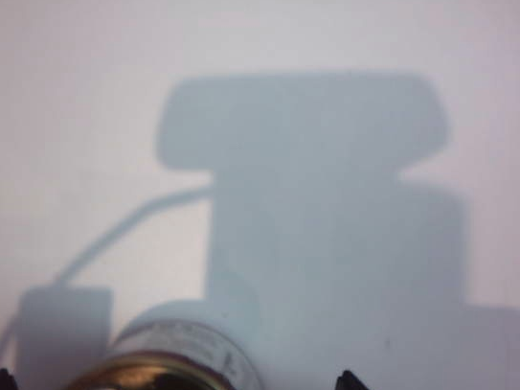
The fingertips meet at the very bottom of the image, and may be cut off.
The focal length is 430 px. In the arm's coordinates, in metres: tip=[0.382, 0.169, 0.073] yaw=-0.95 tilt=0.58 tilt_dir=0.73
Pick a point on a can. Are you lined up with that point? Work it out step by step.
Can: pixel (176, 386)
Spot straight below the gripper: (179, 384)
Error right in the picture ≈ -0.001 m
Error up in the picture ≈ -0.001 m
Picture right, in the arm's axes = (cos(yaw), sin(yaw)) = (cos(-0.95), sin(-0.95)) = (0.582, -0.813)
Picture up, in the arm's axes = (-sin(yaw), cos(yaw)) = (0.813, 0.582)
Move = error right * picture right + error up * picture up = -0.001 * (0.582, -0.813) + (-0.001) * (0.813, 0.582) = (-0.001, 0.000) m
New position = tip + move = (0.382, 0.169) + (-0.001, 0.000) = (0.381, 0.169) m
Distance to move = sqrt((-0.001)^2 + 0.000^2) = 0.001 m
Lined up (within 0.02 m)? 0.001 < 0.02, so yes
